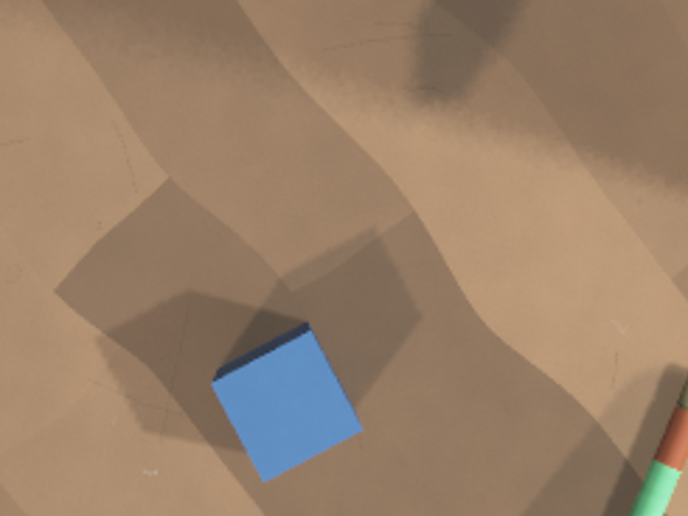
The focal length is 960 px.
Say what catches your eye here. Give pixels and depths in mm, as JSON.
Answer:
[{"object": "pen", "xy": [658, 486], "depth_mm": 279}, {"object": "cube", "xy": [285, 402], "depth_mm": 250}]

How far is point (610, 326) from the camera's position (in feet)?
0.937

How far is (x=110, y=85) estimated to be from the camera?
275mm

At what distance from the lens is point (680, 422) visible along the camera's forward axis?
0.280m

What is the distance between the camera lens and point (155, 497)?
27.8 centimetres

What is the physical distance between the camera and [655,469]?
281 millimetres
